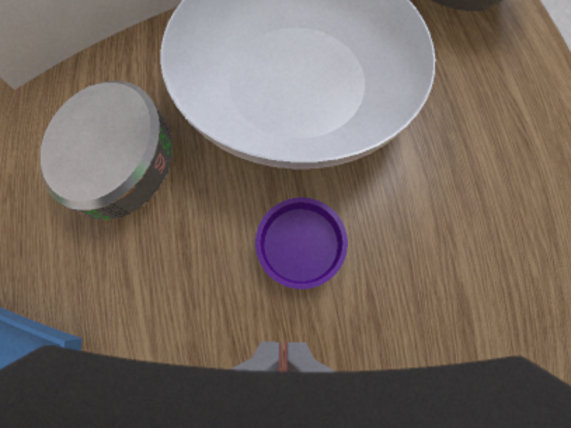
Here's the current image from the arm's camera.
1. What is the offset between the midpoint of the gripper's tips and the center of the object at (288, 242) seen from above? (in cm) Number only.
5.5
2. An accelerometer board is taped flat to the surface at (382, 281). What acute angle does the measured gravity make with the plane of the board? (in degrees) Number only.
90
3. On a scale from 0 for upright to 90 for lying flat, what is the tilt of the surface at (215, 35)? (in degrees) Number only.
48
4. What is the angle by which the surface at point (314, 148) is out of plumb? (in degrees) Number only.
54
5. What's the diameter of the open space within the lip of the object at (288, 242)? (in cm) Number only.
4.5
